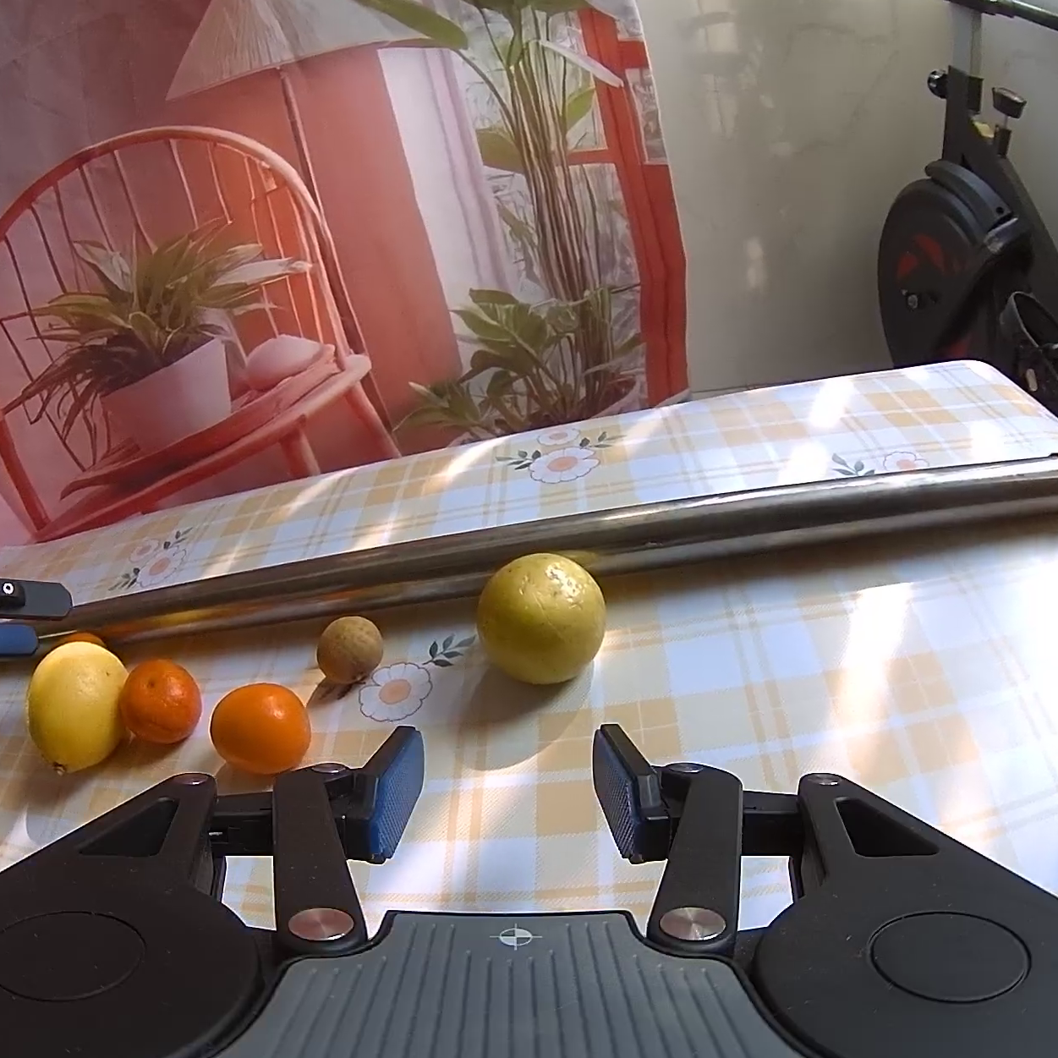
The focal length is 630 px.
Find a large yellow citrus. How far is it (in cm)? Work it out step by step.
Location: (544, 612)
Edges: (541, 553), (541, 683)
Size in pixels = 683 − 553 = 130 px
Actual size ≈ 4.6 cm
Depth = focal length × actual size / size in pixels = 630 × 4.6 / 130 = 22.3 cm
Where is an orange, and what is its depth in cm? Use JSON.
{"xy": [262, 731], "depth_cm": 21.6}
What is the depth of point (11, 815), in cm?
23.8
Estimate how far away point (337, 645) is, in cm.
24.6
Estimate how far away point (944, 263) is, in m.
0.76
